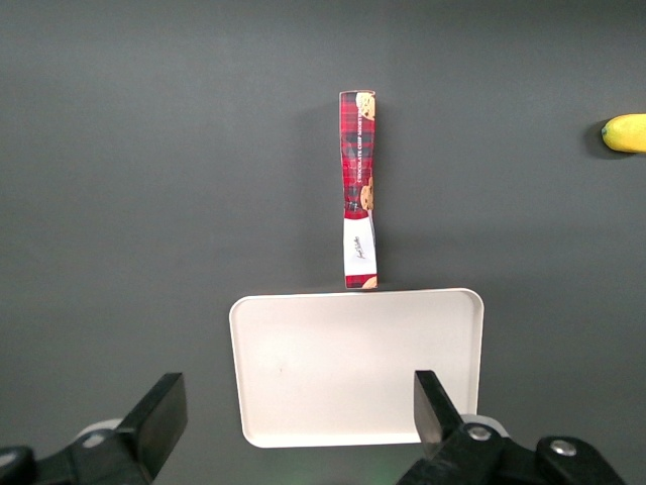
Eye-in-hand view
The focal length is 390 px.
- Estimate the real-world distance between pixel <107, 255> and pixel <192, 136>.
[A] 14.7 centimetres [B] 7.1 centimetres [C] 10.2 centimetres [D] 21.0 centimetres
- D
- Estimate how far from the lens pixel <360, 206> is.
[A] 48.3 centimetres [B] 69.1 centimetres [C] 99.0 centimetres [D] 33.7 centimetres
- A
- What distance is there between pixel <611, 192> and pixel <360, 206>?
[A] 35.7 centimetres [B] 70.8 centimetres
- A
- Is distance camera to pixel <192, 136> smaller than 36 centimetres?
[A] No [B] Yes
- A
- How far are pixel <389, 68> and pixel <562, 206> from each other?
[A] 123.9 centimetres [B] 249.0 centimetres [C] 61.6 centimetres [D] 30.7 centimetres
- D
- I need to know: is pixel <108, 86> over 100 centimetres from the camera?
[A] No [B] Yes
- A
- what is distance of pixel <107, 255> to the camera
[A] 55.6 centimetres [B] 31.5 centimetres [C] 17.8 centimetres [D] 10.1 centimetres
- A
